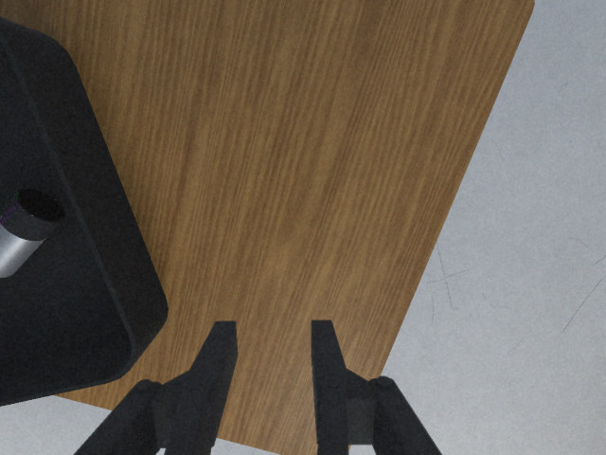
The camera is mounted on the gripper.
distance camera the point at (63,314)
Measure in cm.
Looks like 23.0cm.
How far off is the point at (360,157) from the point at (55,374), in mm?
Looks like 226mm.
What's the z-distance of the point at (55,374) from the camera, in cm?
The depth is 21.5cm.
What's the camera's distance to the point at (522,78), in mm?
The depth is 191mm.
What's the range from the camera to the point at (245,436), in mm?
The depth is 256mm.
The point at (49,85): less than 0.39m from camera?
Yes
